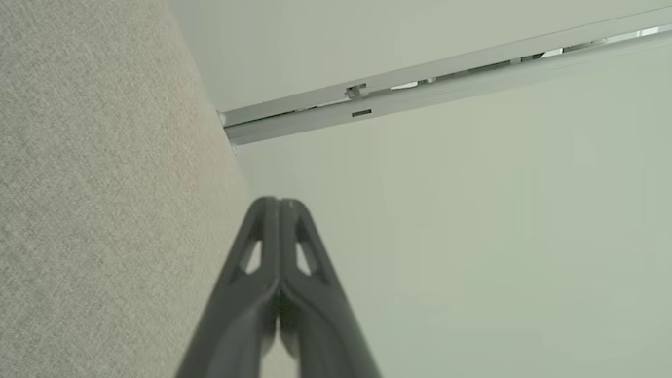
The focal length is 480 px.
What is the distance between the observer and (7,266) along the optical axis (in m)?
0.178

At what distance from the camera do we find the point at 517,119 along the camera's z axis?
2.784 feet

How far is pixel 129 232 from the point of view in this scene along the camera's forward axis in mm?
265

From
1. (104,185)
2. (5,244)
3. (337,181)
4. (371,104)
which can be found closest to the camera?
(5,244)

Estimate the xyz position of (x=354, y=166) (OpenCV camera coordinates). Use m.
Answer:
(0.034, -0.044, 0.907)

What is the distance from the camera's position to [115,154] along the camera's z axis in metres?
0.266

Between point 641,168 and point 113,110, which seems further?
point 641,168

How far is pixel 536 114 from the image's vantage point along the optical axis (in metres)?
0.843

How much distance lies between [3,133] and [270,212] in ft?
0.531

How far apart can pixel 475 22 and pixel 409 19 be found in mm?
98

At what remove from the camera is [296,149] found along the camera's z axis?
888mm

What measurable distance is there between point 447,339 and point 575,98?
0.622m

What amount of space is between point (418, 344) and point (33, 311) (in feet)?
3.590

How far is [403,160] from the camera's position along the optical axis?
90.1 cm

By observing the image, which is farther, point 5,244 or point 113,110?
point 113,110

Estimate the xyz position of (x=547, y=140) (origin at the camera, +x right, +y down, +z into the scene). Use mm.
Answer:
(360, -83, 872)

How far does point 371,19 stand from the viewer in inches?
29.72

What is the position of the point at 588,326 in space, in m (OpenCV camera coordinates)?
(0.553, 0.304, 1.125)

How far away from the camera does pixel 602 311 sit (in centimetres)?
109.6

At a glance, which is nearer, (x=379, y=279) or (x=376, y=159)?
(x=376, y=159)

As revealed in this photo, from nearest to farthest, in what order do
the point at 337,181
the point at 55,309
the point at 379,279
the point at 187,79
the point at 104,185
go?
the point at 55,309
the point at 104,185
the point at 187,79
the point at 337,181
the point at 379,279

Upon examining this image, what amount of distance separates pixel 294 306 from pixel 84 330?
0.633 ft

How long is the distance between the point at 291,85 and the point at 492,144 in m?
0.366
